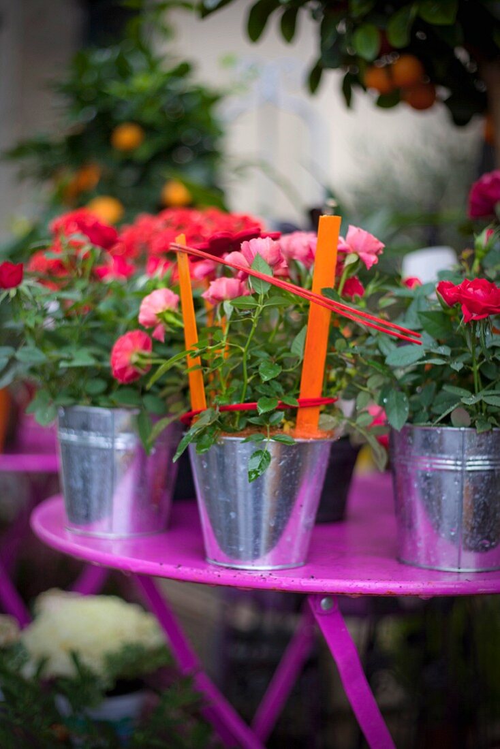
Along the camera's viewing axis, the orange plastic plant stake at (x=318, y=325) is eighty-eight centimetres out.
The camera sees the point at (x=59, y=326) at a depth of one hundred one centimetres.
The galvanized metal bucket at (x=259, y=502) and the metal bucket rim at (x=295, y=439) are six centimetres apart.
Of the white flower at (x=84, y=631) and the small potted rose plant at (x=259, y=406), the one farther from the camera is the white flower.
In the depth comparison of the galvanized metal bucket at (x=259, y=502) and the black plastic plant pot, the closer one is the galvanized metal bucket.
Out of the metal bucket rim at (x=295, y=439) and the point at (x=92, y=321), the one further from the camera is the point at (x=92, y=321).
The distance between the camera and the point at (x=415, y=457) comes out to eighty-nine centimetres.
The small potted rose plant at (x=259, y=406) and the orange plastic plant stake at (x=318, y=325) are eight centimetres apart.
